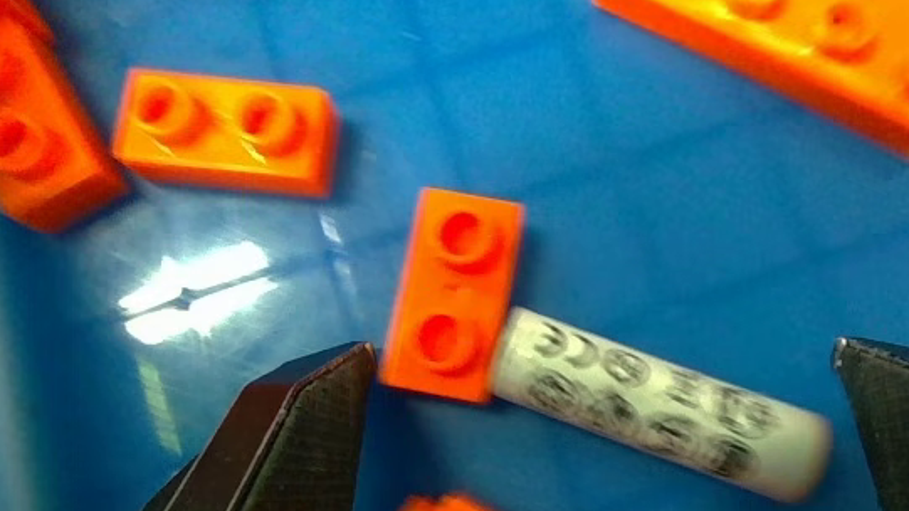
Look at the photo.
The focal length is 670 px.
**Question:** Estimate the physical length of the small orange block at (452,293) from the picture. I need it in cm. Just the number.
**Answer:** 3.1

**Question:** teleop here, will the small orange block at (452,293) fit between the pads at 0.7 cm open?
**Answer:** No

